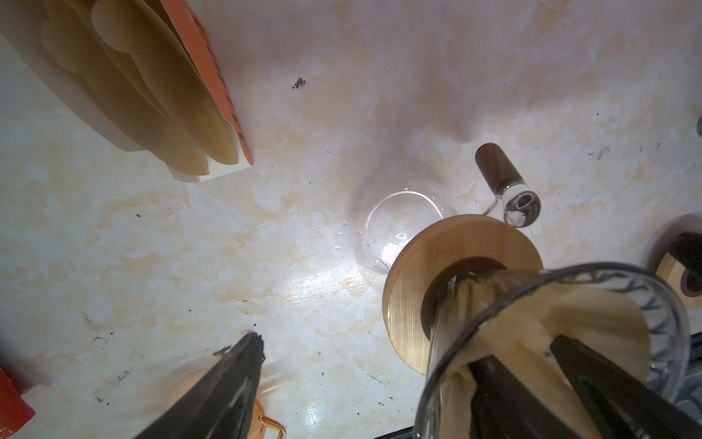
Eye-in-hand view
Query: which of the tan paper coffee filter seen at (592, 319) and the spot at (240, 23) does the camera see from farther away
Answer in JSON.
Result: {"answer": "spot at (240, 23)"}
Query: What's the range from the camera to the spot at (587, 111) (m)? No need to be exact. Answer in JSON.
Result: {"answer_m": 0.26}
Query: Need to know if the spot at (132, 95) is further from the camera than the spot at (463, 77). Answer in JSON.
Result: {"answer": false}
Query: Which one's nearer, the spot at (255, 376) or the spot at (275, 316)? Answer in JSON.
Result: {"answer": "spot at (255, 376)"}
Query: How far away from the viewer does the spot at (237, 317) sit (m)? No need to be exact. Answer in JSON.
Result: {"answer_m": 0.26}
